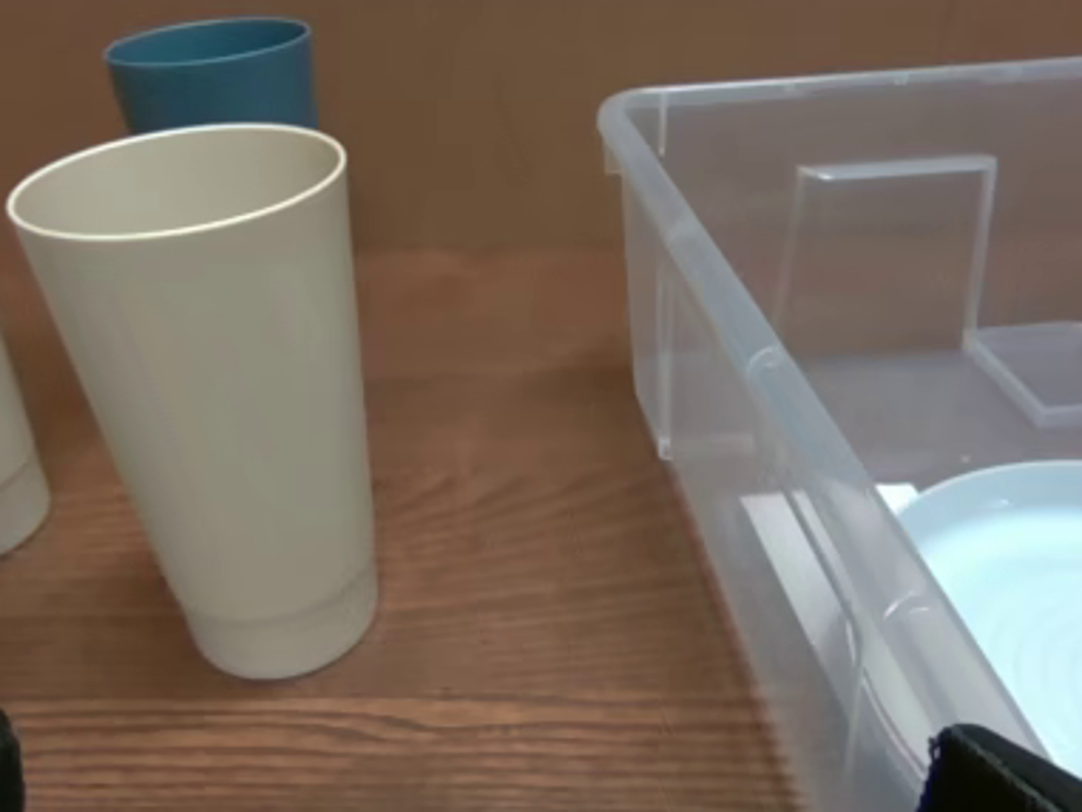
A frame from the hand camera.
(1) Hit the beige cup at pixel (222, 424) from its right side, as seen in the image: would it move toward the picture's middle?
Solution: no
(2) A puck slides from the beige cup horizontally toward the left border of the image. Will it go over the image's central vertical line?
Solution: no
